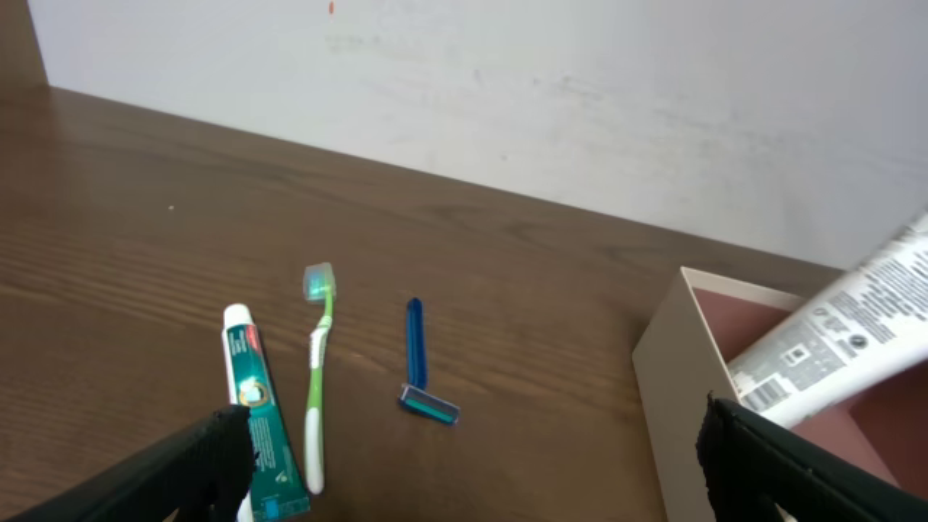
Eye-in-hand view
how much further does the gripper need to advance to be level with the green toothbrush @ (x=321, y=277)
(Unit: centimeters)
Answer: about 25.6 centimeters
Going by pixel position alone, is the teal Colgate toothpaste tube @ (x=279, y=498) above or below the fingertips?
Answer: below
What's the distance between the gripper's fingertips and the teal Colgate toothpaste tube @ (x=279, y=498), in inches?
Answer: about 7.3 inches
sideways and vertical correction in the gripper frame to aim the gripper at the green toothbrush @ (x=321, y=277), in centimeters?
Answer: 11.6 centimeters to the left and 10.2 centimeters down
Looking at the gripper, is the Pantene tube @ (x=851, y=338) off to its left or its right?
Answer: right
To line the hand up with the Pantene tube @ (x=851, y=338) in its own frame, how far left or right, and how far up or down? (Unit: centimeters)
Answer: 20.1 centimeters to the right and 7.1 centimeters down
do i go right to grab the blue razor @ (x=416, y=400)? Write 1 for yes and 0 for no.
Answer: 0
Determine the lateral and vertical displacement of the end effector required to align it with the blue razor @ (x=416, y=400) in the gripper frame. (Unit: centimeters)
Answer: 3.2 centimeters to the left and 13.8 centimeters down
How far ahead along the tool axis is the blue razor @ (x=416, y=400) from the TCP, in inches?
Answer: about 6.2 inches
